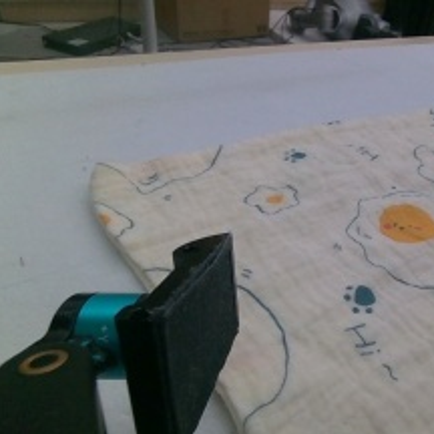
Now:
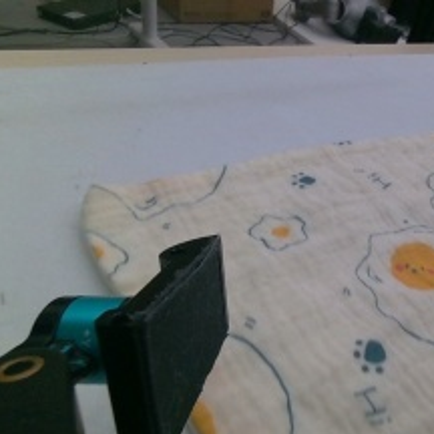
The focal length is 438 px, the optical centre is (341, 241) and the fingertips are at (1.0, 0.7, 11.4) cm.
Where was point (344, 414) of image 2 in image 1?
[336, 346]
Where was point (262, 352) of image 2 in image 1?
[258, 297]
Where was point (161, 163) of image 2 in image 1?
[161, 145]
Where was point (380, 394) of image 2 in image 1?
[370, 330]
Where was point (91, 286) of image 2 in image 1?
[101, 248]
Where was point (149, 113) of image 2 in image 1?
[149, 105]
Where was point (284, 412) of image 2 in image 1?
[279, 345]
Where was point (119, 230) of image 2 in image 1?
[125, 201]
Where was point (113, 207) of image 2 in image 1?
[118, 182]
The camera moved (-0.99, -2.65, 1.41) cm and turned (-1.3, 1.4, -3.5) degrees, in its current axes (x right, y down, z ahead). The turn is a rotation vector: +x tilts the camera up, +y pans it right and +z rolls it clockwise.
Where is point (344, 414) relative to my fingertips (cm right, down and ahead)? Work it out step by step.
Same point in image 1: (336, 346)
Lens distortion: small
Without the rotation = (336, 346) rotated by (1.3, -1.4, 3.5) degrees = (319, 335)
Shift in y = 335 − 414 = -79 px
Pixels from centre = 335 − 241 = 94 px
Depth = (focal length × move down − pixels from centre × move ahead) ÷ shift = (438 × (-2.65) − 94 × 1.41) ÷ (-79) = (-1160.7 − 132.54) ÷ (-79) = -1293.24 ÷ (-79) = 16.4 cm
Right of the camera = (x − centre x) × depth ÷ focal length = (344 − 341) × 16.4 ÷ 438 = 0.1 cm
Down from the camera = (y − centre y) × depth ÷ focal length = (414 − 241) × 16.4 ÷ 438 = 6.5 cm
From the fingertips = (right, down, depth) − fingertips = (0.1, 6.5, 16.4) − (1.0, 0.7, 11.4) = (-0.9, 5.8, 5.0) cm
Between the fingers? no
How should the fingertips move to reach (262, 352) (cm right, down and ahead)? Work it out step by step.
Same point in image 1: (258, 297)
Lens distortion: small
Without the rotation = (258, 297) rotated by (1.3, -1.4, 3.5) degrees = (244, 282)
Shift in y = 282 − 352 = -70 px
Pixels from centre = 282 − 241 = 41 px
Depth = (focal length × move down − pixels from centre × move ahead) ÷ shift = (438 × (-2.65) − 41 × 1.41) ÷ (-70) = (-1160.7 − 57.81) ÷ (-70) = -1218.51 ÷ (-70) = 17.4 cm
Right of the camera = (x − centre x) × depth ÷ focal length = (262 − 341) × 17.4 ÷ 438 = -3.1 cm
Down from the camera = (y − centre y) × depth ÷ focal length = (352 − 241) × 17.4 ÷ 438 = 4.4 cm
From the fingertips = (right, down, depth) − fingertips = (-3.1, 4.4, 17.4) − (1.0, 0.7, 11.4) = (-4.1, 3.7, 6.0) cm
Between the fingers? no
